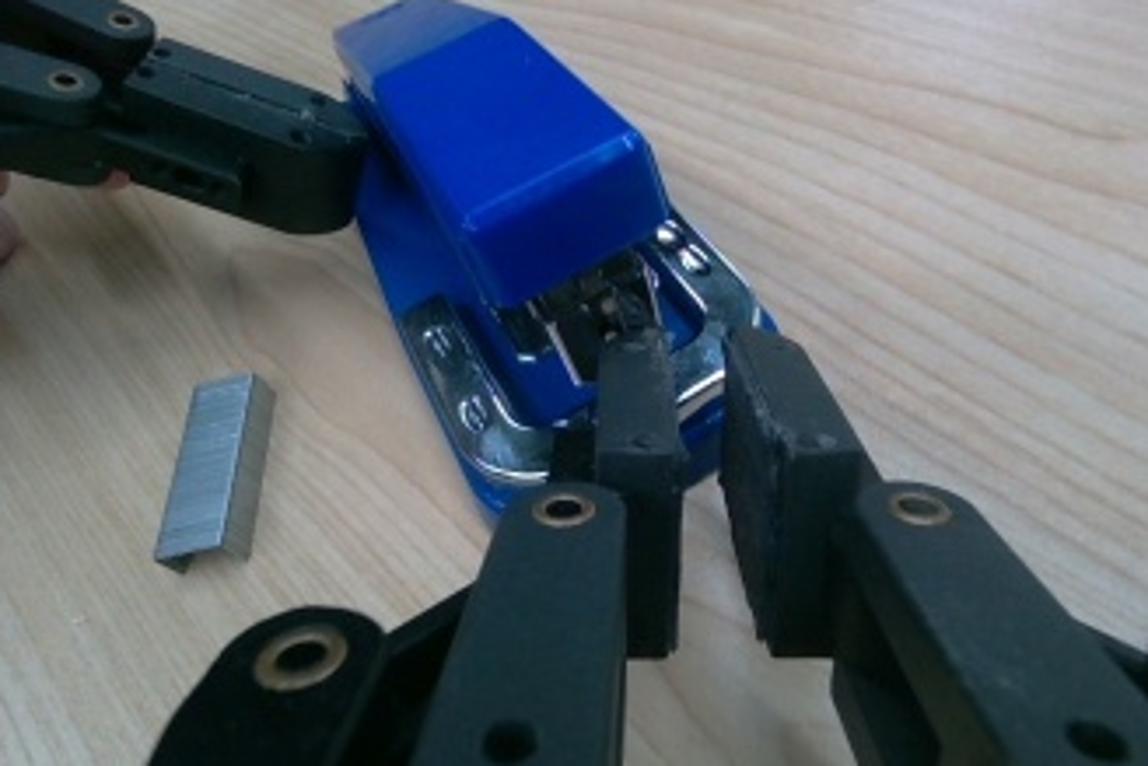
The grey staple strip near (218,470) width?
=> 0.015m
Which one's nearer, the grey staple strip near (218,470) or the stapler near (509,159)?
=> the stapler
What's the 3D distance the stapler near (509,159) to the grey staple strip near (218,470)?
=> 0.088m
